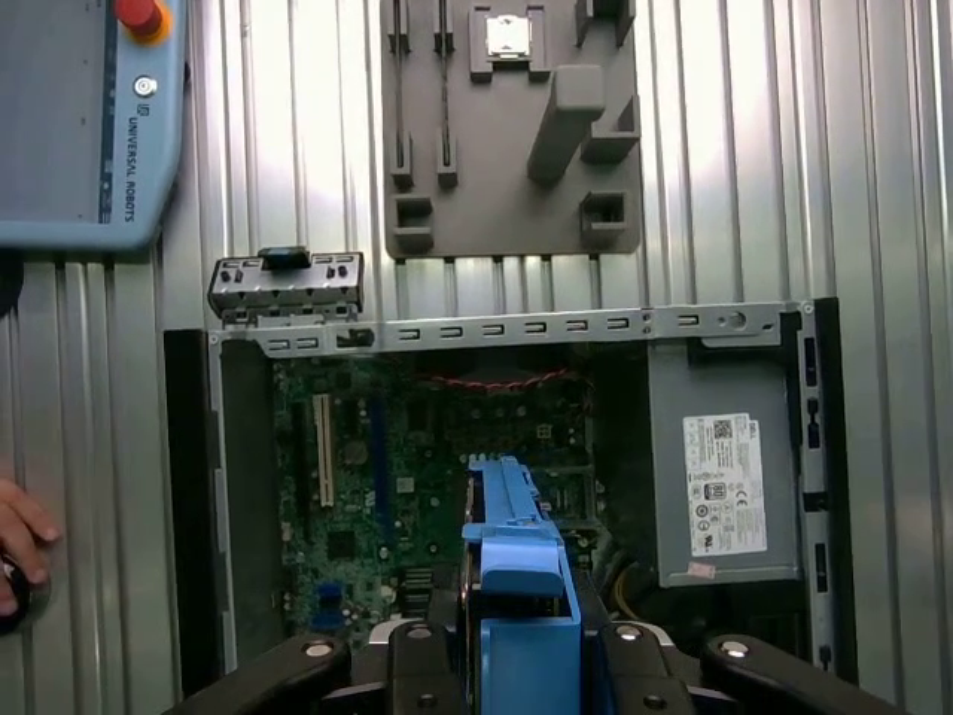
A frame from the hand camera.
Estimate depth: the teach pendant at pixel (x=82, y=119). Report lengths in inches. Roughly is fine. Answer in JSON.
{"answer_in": 18}
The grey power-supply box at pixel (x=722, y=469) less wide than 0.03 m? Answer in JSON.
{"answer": false}
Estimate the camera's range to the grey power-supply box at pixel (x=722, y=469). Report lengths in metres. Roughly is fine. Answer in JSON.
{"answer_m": 0.33}
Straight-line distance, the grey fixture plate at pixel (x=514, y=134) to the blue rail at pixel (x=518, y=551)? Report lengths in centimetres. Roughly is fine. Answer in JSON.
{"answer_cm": 42}
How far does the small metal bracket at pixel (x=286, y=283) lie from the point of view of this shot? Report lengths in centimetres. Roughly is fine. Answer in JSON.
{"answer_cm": 35}
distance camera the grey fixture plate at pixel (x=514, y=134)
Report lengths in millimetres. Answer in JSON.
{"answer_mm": 476}
